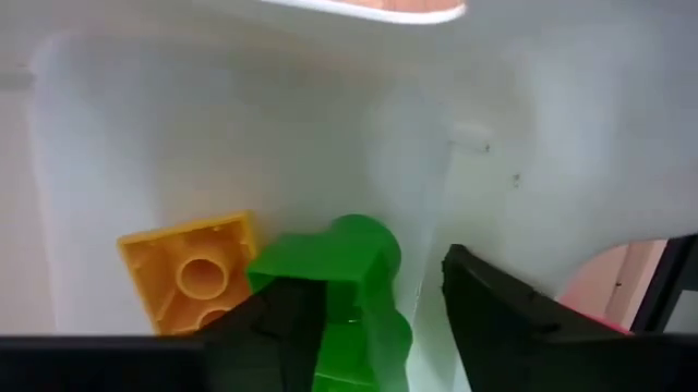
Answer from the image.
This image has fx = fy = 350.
what side of the green block @ [344, 284] is the gripper on, horizontally speaking, in this image?
=> Right.
Can you tell me if the green block @ [344, 284] is right or left of the yellow-orange block @ [192, 277] in this shot?
=> Right.
